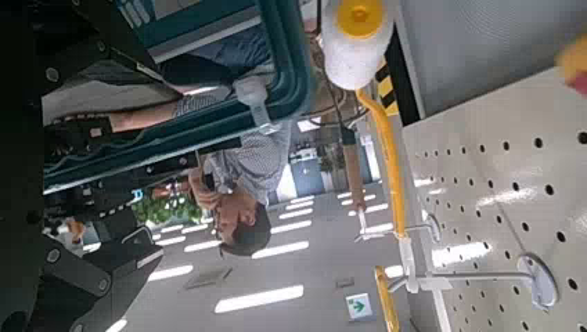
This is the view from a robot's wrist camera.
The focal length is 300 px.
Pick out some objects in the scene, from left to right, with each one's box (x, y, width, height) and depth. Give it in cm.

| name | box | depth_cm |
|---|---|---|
| ceiling light | [148, 264, 46, 17] | 447.8 |
| ceiling light | [215, 285, 88, 29] | 351.8 |
| white perforated pegboard | [403, 69, 184, 263] | 21.8 |

